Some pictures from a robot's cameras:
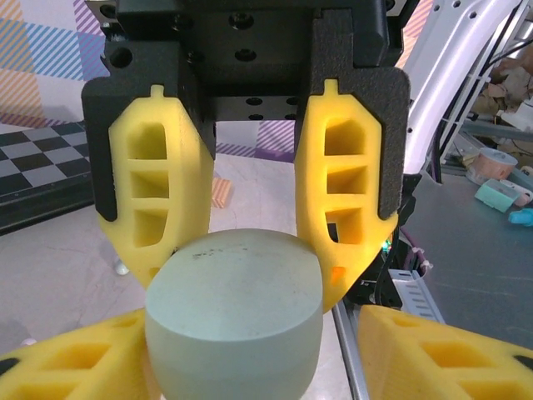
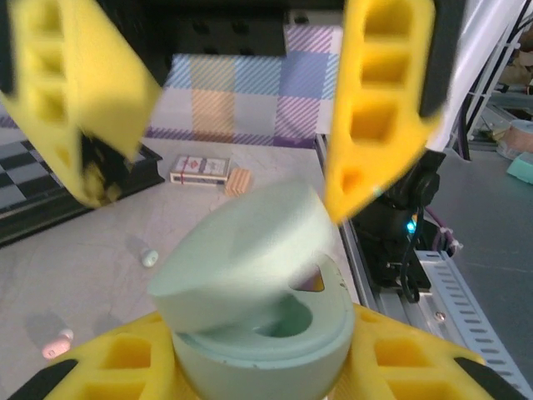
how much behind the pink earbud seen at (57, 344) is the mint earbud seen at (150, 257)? 8.8 cm farther.
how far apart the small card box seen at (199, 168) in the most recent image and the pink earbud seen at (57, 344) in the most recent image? Approximately 30.5 cm.
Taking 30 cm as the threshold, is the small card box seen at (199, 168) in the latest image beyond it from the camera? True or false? true
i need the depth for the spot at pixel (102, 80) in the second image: Close to 9.9 cm.
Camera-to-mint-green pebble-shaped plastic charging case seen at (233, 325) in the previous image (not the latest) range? Maybe 6.0 cm.
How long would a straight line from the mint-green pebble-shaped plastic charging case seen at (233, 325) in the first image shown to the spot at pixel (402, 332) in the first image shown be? ~3.9 cm
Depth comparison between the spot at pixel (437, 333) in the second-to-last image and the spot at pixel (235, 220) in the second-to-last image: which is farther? The spot at pixel (235, 220) in the second-to-last image is further.
